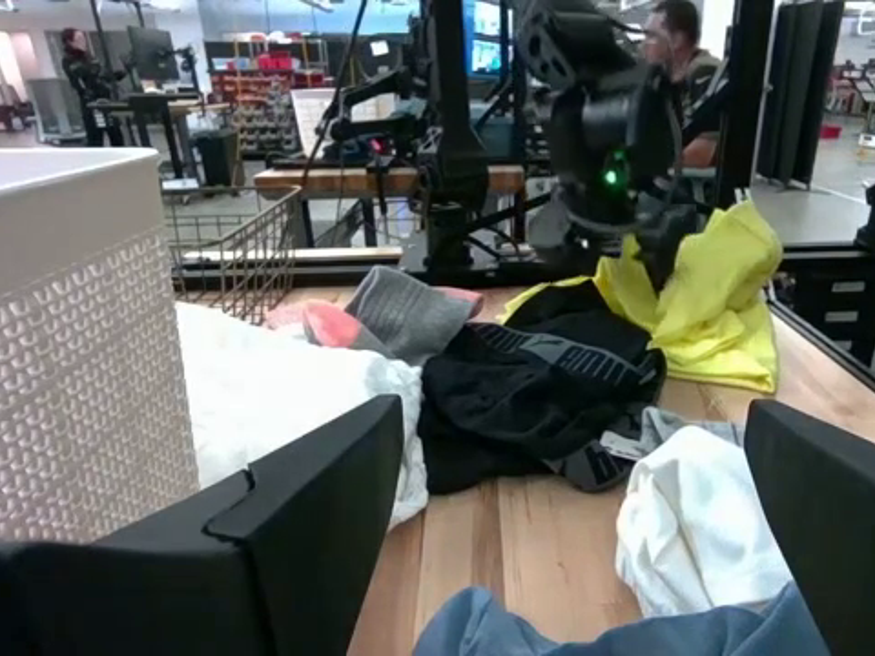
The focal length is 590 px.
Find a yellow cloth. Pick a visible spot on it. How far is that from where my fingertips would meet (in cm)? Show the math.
Where the fingertips would meet: at (579, 436), depth: about 11.0 cm
Yellow cloth: at (706, 319), depth: about 55.1 cm
Forward = object depth - fingertip depth = 55.1 - 11.0 = 44.1 cm
Right of the fingertips: about 15.9 cm
Down from the fingertips: about -3.2 cm
Total distance = sqrt(forward^2 + right^2 + down^2) = sqrt(44.1^2 + 15.9^2 + (-3.2)^2) = 47.0 cm
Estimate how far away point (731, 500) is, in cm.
27.5
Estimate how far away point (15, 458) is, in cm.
15.5
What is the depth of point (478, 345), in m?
0.510
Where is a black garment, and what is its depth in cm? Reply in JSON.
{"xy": [535, 381], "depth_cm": 42.5}
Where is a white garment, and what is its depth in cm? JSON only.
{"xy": [697, 558], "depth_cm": 26.8}
